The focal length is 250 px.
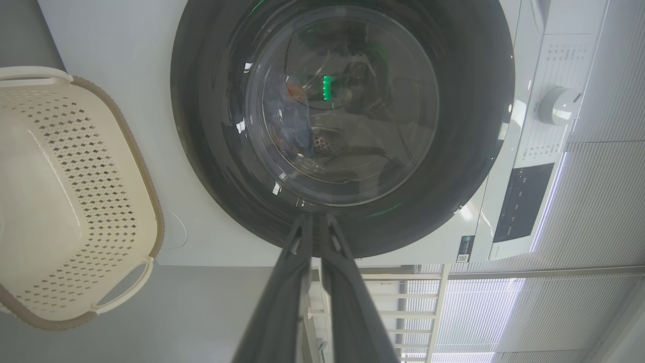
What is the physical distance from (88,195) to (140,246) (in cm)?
12.4

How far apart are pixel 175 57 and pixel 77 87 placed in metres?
0.136

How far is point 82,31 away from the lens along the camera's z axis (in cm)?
37.5

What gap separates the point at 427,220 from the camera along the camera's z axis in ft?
1.359

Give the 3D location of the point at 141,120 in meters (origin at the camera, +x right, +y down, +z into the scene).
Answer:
(-0.318, -0.129, 0.420)

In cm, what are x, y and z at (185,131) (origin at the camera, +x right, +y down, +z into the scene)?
(-21.3, -9.7, 37.7)

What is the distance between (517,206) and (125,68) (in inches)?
28.53

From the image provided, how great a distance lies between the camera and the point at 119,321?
0.511 meters

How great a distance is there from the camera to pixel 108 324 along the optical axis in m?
0.481

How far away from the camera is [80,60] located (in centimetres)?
39.2

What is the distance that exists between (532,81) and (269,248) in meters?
0.533

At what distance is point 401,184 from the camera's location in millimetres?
424

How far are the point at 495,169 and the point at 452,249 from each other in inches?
6.50

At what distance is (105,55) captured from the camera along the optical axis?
15.20 inches

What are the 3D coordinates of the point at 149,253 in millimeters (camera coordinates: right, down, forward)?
(-300, 104, 417)

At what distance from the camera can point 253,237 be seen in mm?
484

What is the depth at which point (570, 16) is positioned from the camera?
0.331 m

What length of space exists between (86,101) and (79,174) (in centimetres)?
13.4
